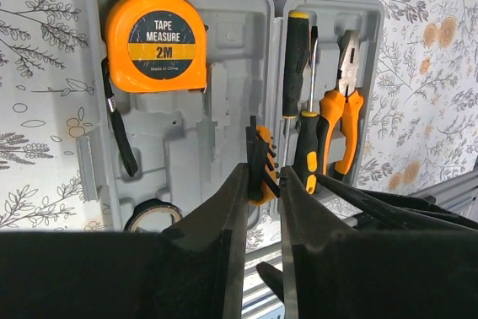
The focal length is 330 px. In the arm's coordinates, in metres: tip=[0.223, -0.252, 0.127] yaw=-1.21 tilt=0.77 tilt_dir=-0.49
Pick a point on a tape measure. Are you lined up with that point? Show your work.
Tape measure: pixel (154, 29)
Going straight down, the gripper lands at: (179, 112)
Error right in the image ≈ -0.012 m
Error up in the image ≈ 0.056 m
Image right, in the arm's axes = (cos(yaw), sin(yaw)) = (cos(-1.21), sin(-1.21)) = (0.353, -0.936)
Image up, in the arm's axes = (-sin(yaw), cos(yaw)) = (0.936, 0.353)
Move = error right · image right + error up · image up = -0.012 · (0.353, -0.936) + 0.056 · (0.936, 0.353) = (0.048, 0.031) m
Goal = tip + move = (0.223, -0.252) + (0.048, 0.031) = (0.271, -0.221) m
Distance to move = √(0.048² + 0.031²) = 0.057 m
Lined up (within 0.02 m)? 0.057 ≥ 0.02, so no
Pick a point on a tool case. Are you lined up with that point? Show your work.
Tool case: pixel (186, 135)
Going straight down, the gripper lands at: (179, 112)
Error right in the image ≈ 0.004 m
Error up in the image ≈ -0.019 m
Image right, in the arm's axes = (cos(yaw), sin(yaw)) = (cos(-1.21), sin(-1.21)) = (0.353, -0.936)
Image up, in the arm's axes = (-sin(yaw), cos(yaw)) = (0.936, 0.353)
Move = error right · image right + error up · image up = 0.004 · (0.353, -0.936) + (-0.019) · (0.936, 0.353) = (-0.016, -0.010) m
Goal = tip + move = (0.223, -0.252) + (-0.016, -0.010) = (0.207, -0.262) m
Distance to move = √((-0.016)² + (-0.010)²) = 0.019 m
Lined up (within 0.02 m)? 0.019 < 0.02, so yes
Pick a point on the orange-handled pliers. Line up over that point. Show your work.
Orange-handled pliers: pixel (341, 103)
Going straight down, the gripper lands at: (179, 112)
Error right in the image ≈ 0.151 m
Error up in the image ≈ -0.020 m (as if seen from straight overhead; perspective puts the point's pixel above the landing spot)
Image right, in the arm's axes = (cos(yaw), sin(yaw)) = (cos(-1.21), sin(-1.21)) = (0.353, -0.936)
Image up, in the arm's axes = (-sin(yaw), cos(yaw)) = (0.936, 0.353)
Move = error right · image right + error up · image up = 0.151 · (0.353, -0.936) + (-0.020) · (0.936, 0.353) = (0.035, -0.148) m
Goal = tip + move = (0.223, -0.252) + (0.035, -0.148) = (0.258, -0.400) m
Distance to move = √(0.035² + (-0.148)²) = 0.152 m
Lined up to begin with (within 0.02 m)? 0.152 ≥ 0.02, so no
